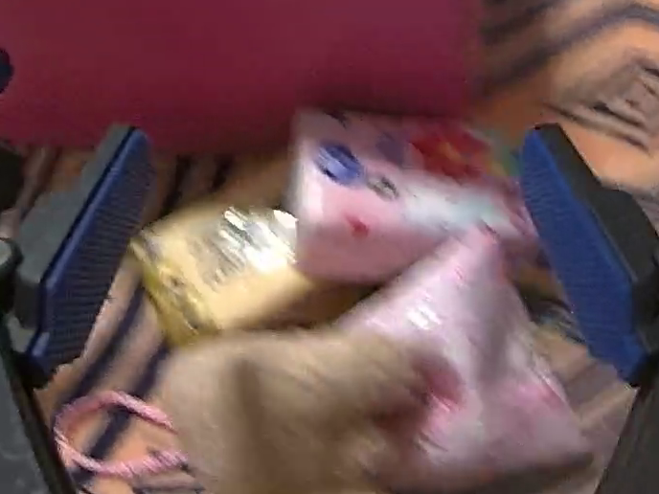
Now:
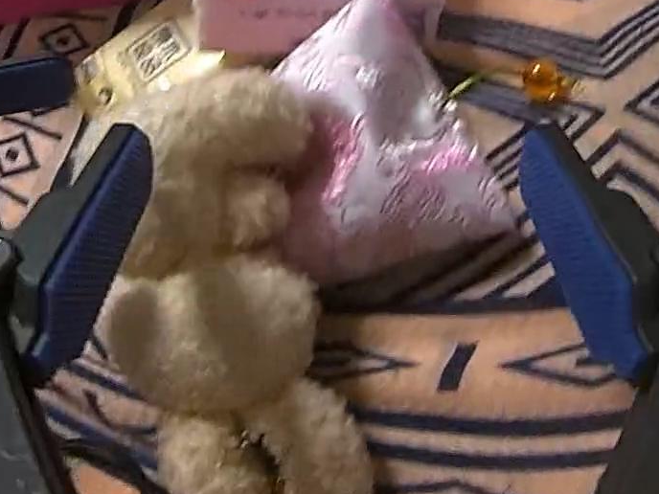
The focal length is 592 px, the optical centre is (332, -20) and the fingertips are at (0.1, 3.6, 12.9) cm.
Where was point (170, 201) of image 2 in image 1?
[280, 448]
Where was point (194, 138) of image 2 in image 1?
[309, 398]
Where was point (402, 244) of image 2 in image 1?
[485, 469]
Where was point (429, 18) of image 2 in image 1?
[521, 252]
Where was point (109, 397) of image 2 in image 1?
out of view
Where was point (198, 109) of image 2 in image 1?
[315, 372]
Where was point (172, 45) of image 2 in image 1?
[252, 243]
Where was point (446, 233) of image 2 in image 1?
[525, 458]
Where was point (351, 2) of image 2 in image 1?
[453, 241]
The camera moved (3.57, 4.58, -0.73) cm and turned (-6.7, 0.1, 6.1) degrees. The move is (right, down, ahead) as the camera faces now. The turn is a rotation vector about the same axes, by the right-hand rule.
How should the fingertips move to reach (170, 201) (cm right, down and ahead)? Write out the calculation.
Same point in image 1: (280, 448)
Lens distortion: too large to triangulate
Depth by eye ≈ 12.2 cm
Right of the camera ≈ -3.6 cm
Down from the camera ≈ 4.9 cm
Offset = (right, down, depth) - fingertips = (-3.6, 4.9, 12.2) - (0.1, 3.6, 12.9) = (-3.7, 1.3, -0.7) cm
Is that point where the fingertips would close? maybe
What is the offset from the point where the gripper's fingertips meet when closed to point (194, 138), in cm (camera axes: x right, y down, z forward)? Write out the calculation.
Same point in image 1: (309, 398)
Lens distortion: too large to triangulate
Depth by eye ≈ 12.7 cm
Right of the camera ≈ -3.1 cm
Down from the camera ≈ 3.5 cm
Offset = (right, down, depth) - fingertips = (-3.1, 3.5, 12.7) - (0.1, 3.6, 12.9) = (-3.2, -0.1, -0.2) cm
Is that point where the fingertips would close? maybe
